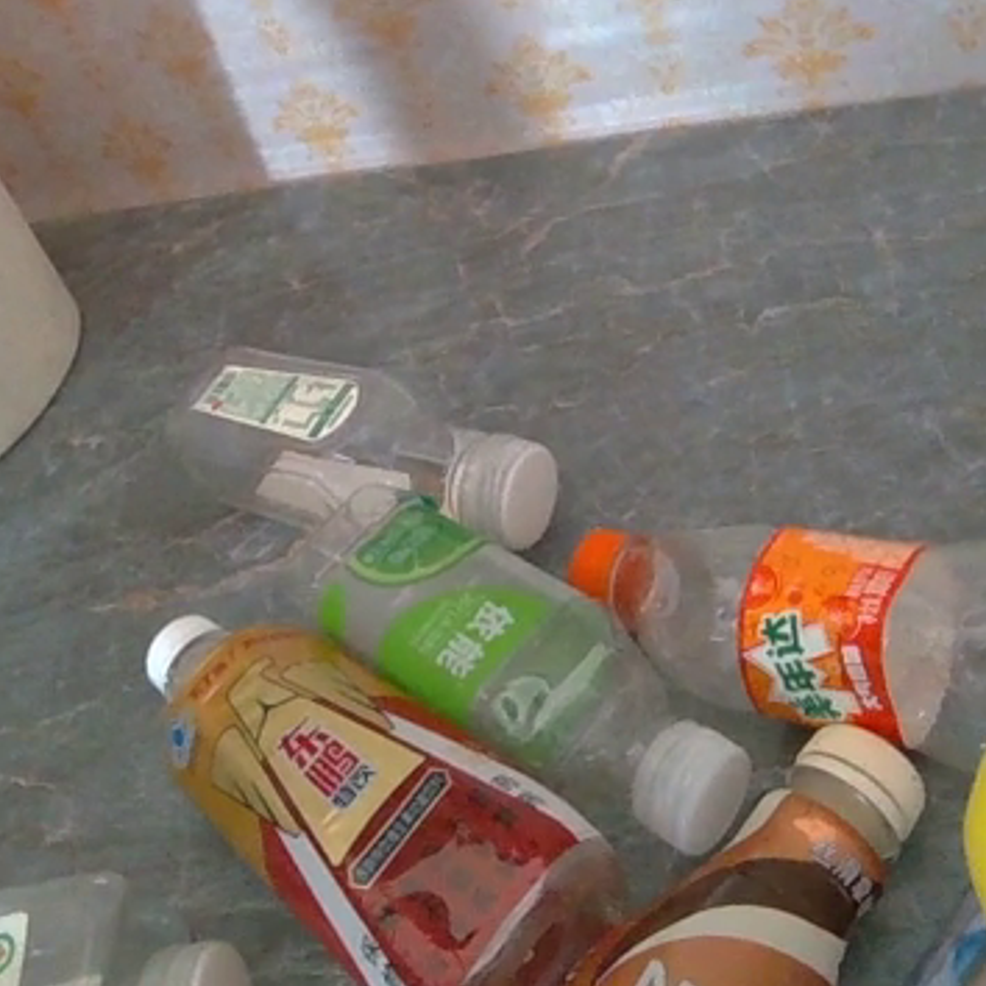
Reading the photo left to right like a line of English text, do you come to the brown coffee bottle near (x=747, y=942) after or before the photo's centre?
=> After
From the camera's view, which side of the orange-labelled bottle near (x=817, y=633) faces away from the red-and-yellow-labelled bottle near (x=357, y=817), right or left, so a sideways reach there won't hit the red-and-yellow-labelled bottle near (x=357, y=817)?
=> Right
Horizontally in the camera view, the space between the green-labelled bottle near (x=483, y=650) and the orange-labelled bottle near (x=817, y=633) lies on which side of the green-labelled bottle near (x=483, y=650), left or right?
=> Right
A person facing toward the camera: which side of the red-and-yellow-labelled bottle near (x=357, y=817) is the brown coffee bottle near (x=747, y=942) on for them, left or right?
=> Left
Treating the picture as a map oriented with north at the top, which is further south: the orange-labelled bottle near (x=817, y=633) or the brown coffee bottle near (x=747, y=942)?
=> The brown coffee bottle
